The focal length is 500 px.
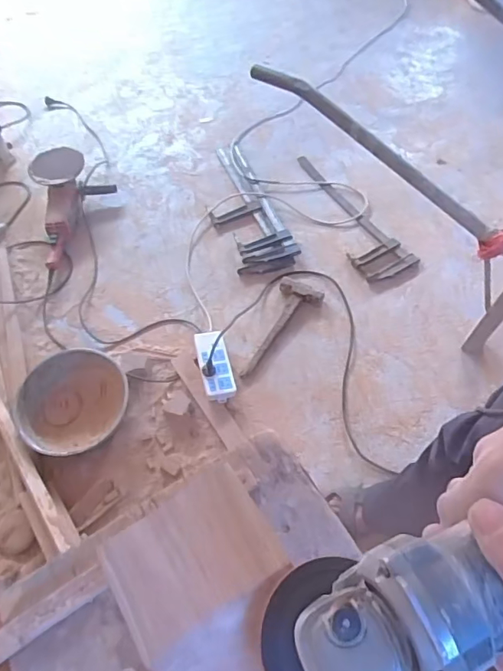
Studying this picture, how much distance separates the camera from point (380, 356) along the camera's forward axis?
1.349 m

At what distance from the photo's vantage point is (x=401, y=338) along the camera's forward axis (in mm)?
1375

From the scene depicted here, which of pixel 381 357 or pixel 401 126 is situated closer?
pixel 381 357

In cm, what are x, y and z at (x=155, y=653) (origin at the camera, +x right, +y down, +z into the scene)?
(-6.1, 20.2, 31.6)

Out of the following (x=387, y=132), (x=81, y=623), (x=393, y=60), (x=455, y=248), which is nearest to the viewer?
(x=81, y=623)

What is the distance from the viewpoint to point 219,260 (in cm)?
150.3

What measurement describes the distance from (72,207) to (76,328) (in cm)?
41.2

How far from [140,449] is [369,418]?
1.893 ft

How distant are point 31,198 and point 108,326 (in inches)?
22.16

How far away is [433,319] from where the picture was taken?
1.396 metres

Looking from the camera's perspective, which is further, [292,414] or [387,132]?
[387,132]

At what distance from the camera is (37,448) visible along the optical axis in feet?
3.802

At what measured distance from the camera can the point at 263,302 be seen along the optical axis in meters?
1.435

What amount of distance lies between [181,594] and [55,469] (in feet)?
3.062

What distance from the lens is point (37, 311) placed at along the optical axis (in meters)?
1.446

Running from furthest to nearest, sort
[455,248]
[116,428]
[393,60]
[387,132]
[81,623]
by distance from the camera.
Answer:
[393,60] > [387,132] > [455,248] > [116,428] > [81,623]

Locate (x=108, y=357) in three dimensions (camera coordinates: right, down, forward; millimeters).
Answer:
(-370, 56, 1286)

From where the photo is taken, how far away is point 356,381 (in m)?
1.319

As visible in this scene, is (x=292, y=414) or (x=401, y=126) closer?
(x=292, y=414)

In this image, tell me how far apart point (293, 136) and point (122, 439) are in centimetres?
125.8

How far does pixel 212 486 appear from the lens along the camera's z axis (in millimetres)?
376

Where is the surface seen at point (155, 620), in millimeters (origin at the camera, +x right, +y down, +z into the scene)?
(-63, 186, 326)

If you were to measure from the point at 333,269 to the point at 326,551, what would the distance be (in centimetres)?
112.7
